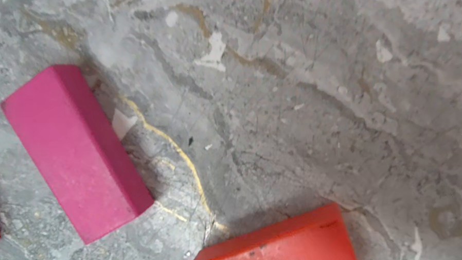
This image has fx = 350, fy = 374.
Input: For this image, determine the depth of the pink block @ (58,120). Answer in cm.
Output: About 12.5 cm
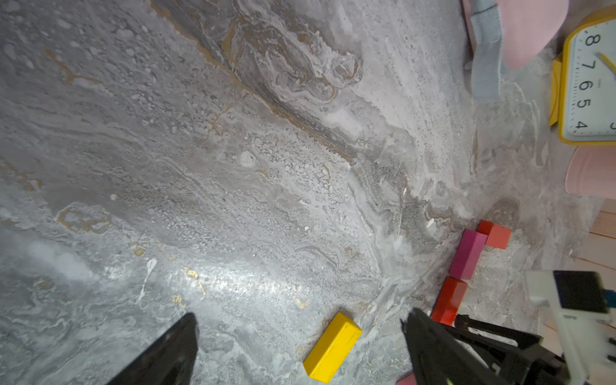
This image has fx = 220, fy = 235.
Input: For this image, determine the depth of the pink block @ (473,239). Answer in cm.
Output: About 27.0 cm
